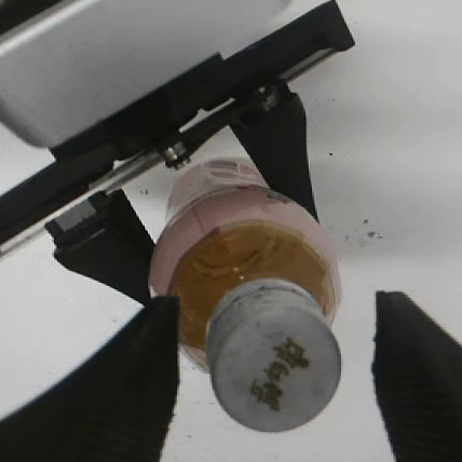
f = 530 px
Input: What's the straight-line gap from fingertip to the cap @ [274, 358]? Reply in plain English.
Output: Measured at the fingertips, my distance to the cap @ [274, 358] is 1.5 cm.
